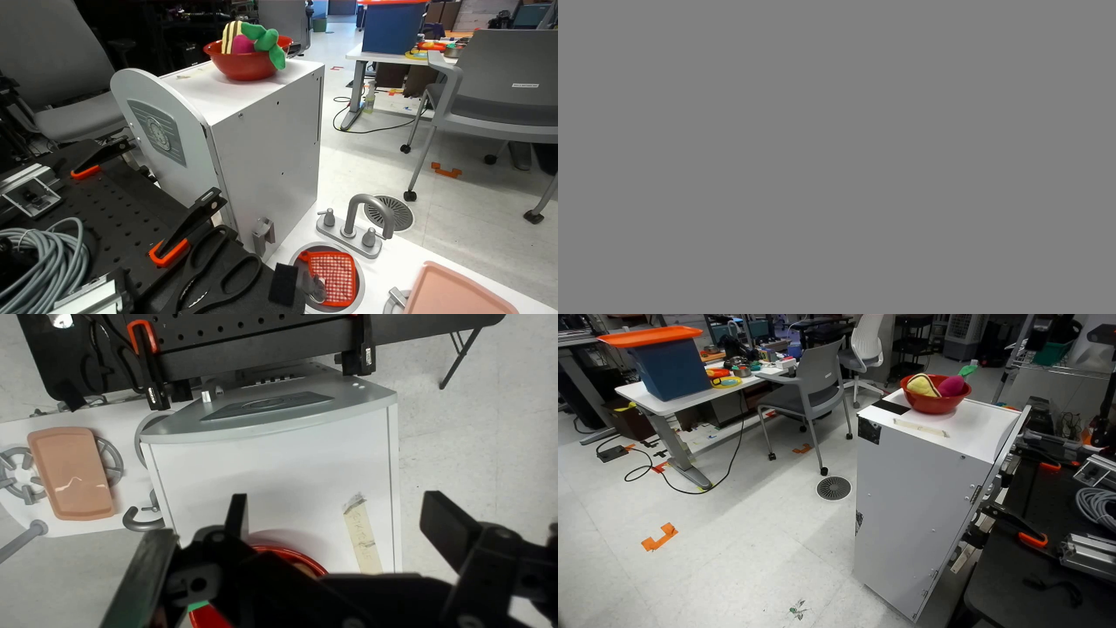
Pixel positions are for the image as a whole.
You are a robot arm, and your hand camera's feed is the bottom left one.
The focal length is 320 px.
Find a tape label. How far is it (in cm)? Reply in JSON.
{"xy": [362, 536], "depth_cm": 34.8}
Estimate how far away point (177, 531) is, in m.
0.36
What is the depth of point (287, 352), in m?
0.40
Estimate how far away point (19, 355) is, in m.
1.11
